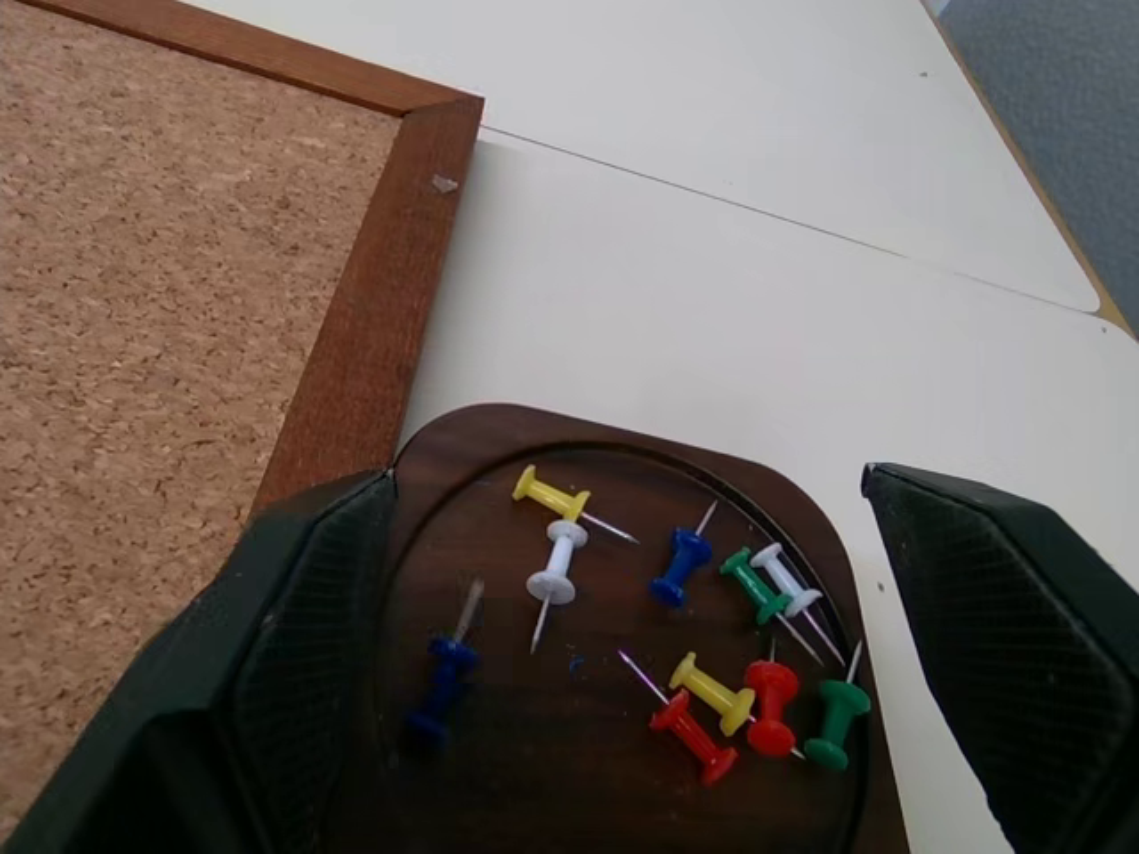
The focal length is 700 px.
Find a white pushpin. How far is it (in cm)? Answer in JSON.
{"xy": [547, 586], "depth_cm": 12.3}
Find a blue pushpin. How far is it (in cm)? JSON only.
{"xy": [689, 547], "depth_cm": 13.7}
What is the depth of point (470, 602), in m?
0.119
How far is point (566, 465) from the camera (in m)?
0.140
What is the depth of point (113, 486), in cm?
10.7
